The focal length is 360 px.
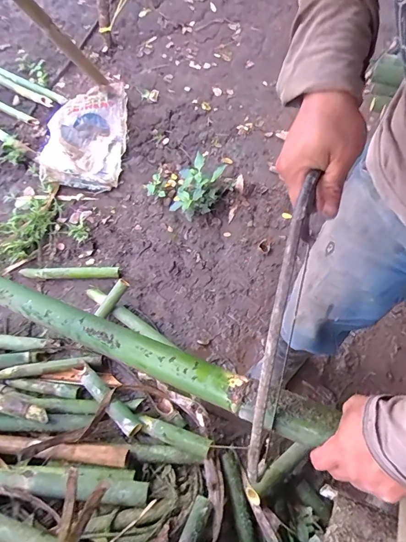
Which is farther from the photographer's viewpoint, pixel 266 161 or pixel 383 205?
pixel 266 161

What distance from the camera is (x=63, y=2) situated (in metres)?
1.911

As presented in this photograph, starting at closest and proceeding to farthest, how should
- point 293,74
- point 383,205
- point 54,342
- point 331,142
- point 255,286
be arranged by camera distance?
point 331,142 < point 293,74 < point 383,205 < point 54,342 < point 255,286

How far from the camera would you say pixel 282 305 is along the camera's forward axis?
335 mm

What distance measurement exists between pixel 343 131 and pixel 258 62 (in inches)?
69.53

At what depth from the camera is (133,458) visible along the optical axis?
89.9 centimetres

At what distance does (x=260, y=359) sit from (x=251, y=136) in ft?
3.228

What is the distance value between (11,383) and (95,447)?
31.9cm

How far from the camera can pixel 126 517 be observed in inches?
31.60

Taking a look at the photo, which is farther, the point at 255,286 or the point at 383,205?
the point at 255,286

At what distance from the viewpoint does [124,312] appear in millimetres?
1178

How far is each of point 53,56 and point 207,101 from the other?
0.750 metres

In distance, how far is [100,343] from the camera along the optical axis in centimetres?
56.5

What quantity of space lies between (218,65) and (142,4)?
24.61 inches

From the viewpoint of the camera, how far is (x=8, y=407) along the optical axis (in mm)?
914

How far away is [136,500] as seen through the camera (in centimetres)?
81.1

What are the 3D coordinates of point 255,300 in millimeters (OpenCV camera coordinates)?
(178, 100, 1240)

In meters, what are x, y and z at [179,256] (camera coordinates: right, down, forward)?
(-0.085, -0.053, 1.325)

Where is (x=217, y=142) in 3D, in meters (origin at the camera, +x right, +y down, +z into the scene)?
(0.065, -0.556, 1.568)

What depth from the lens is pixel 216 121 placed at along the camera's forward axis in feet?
5.295

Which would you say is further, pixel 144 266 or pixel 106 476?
pixel 144 266

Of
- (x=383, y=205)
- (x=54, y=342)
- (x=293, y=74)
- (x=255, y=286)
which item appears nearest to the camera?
(x=293, y=74)

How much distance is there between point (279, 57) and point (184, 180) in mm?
956
